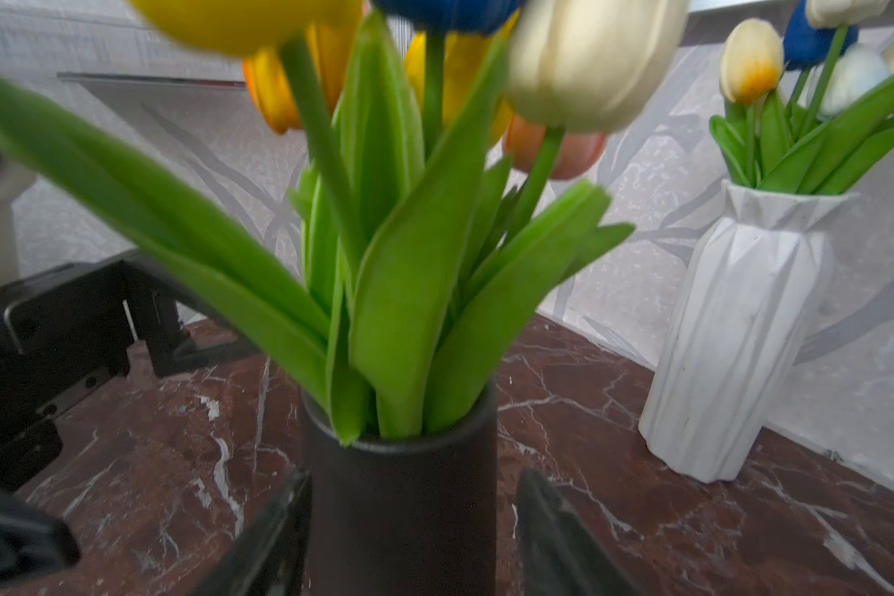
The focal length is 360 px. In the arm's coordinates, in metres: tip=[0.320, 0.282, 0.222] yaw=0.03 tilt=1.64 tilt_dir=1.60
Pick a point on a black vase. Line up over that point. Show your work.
Black vase: at (403, 537)
Where the gripper would land: (406, 484)
Gap right in the image ≈ -0.001 m
Gap up in the image ≈ 0.005 m, ignoring height (the point only appears below the landing spot because of the viewpoint)
Image right, in the arm's axes = (cos(yaw), sin(yaw)) = (cos(0.03), sin(0.03)) = (1.000, 0.030)
Image up, in the arm's axes = (-sin(yaw), cos(yaw)) = (-0.030, 1.000)
Move = gap right · image right + gap up · image up = -0.001 · (1.000, 0.030) + 0.005 · (-0.030, 1.000) = (-0.001, 0.005) m
New position = tip + move = (0.320, 0.282) + (-0.001, 0.005) = (0.319, 0.287) m
Length of the move = √((-0.001)² + 0.005²) = 0.005 m
Lined up to begin with (within 0.02 m)? 0.005 < 0.02, so yes
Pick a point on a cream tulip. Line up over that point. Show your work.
Cream tulip: at (602, 22)
Where the gripper would land: (406, 484)
Gap right in the image ≈ 0.037 m
Gap up in the image ≈ 0.009 m
Image right, in the arm's axes = (cos(yaw), sin(yaw)) = (cos(0.03), sin(0.03)) = (1.000, 0.030)
Image up, in the arm's axes = (-sin(yaw), cos(yaw)) = (-0.030, 1.000)
Move = gap right · image right + gap up · image up = 0.037 · (1.000, 0.030) + 0.009 · (-0.030, 1.000) = (0.037, 0.010) m
New position = tip + move = (0.320, 0.282) + (0.037, 0.010) = (0.357, 0.292) m
Length of the move = √(0.037² + 0.010²) = 0.038 m
Lined up to begin with (within 0.02 m)? 0.038 ≥ 0.02, so no
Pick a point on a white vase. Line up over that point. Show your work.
White vase: at (759, 272)
Where the gripper would land: (406, 484)
Gap right in the image ≈ 0.251 m
Gap up in the image ≈ 0.166 m
Image right, in the arm's axes = (cos(yaw), sin(yaw)) = (cos(0.03), sin(0.03)) = (1.000, 0.030)
Image up, in the arm's axes = (-sin(yaw), cos(yaw)) = (-0.030, 1.000)
Move = gap right · image right + gap up · image up = 0.251 · (1.000, 0.030) + 0.166 · (-0.030, 1.000) = (0.246, 0.174) m
New position = tip + move = (0.320, 0.282) + (0.246, 0.174) = (0.566, 0.456) m
Length of the move = √(0.246² + 0.174²) = 0.301 m
Lined up to begin with (within 0.02 m)? 0.301 ≥ 0.02, so no
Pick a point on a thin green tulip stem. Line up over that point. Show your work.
Thin green tulip stem: at (829, 71)
Where the gripper would land: (406, 484)
Gap right in the image ≈ 0.258 m
Gap up in the image ≈ 0.175 m
Image right, in the arm's axes = (cos(yaw), sin(yaw)) = (cos(0.03), sin(0.03)) = (1.000, 0.030)
Image up, in the arm's axes = (-sin(yaw), cos(yaw)) = (-0.030, 1.000)
Move = gap right · image right + gap up · image up = 0.258 · (1.000, 0.030) + 0.175 · (-0.030, 1.000) = (0.253, 0.183) m
New position = tip + move = (0.320, 0.282) + (0.253, 0.183) = (0.573, 0.465) m
Length of the move = √(0.253² + 0.183²) = 0.312 m
Lined up to begin with (within 0.02 m)? 0.312 ≥ 0.02, so no
